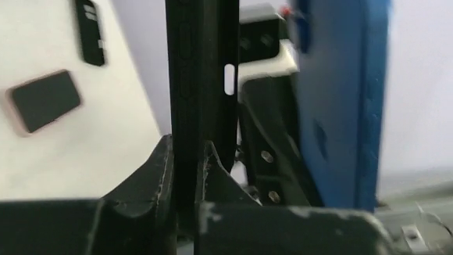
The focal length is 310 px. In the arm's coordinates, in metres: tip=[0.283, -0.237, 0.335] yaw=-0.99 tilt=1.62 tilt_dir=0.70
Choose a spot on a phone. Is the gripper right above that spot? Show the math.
Phone: pixel (39, 102)
Spot straight below the gripper: (191, 145)
Offset right in the image ≈ 0.083 m, after correcting for the viewing angle (in raw pixels, the point is left of the landing spot)
Offset up in the image ≈ 0.243 m
Image right, in the arm's axes = (cos(yaw), sin(yaw)) = (cos(-0.99), sin(-0.99)) = (0.549, -0.836)
Image up, in the arm's axes = (-sin(yaw), cos(yaw)) = (0.836, 0.549)
Move = offset right * image right + offset up * image up = 0.083 * (0.549, -0.836) + 0.243 * (0.836, 0.549) = (0.249, 0.064) m
Target = tip + move = (0.283, -0.237) + (0.249, 0.064) = (0.532, -0.173) m
Length of the move = sqrt(0.249^2 + 0.064^2) = 0.257 m
Lined up (within 0.02 m)? 0.257 >= 0.02, so no
